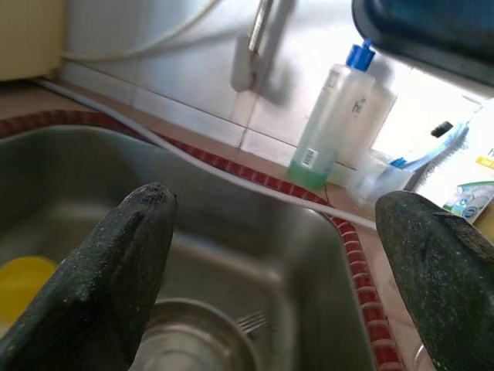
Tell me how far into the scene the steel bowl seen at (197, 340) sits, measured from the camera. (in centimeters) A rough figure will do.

37 centimeters.

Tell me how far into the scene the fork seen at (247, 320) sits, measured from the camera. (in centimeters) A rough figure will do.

41 centimeters.

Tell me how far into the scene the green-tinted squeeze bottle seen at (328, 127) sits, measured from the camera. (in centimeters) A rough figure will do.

43 centimeters.

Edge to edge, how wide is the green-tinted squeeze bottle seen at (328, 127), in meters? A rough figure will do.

0.05 meters.

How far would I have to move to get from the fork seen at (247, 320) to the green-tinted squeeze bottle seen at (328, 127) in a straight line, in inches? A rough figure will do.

11 inches.

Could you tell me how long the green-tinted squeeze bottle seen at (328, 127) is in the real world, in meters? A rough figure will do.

0.21 meters.

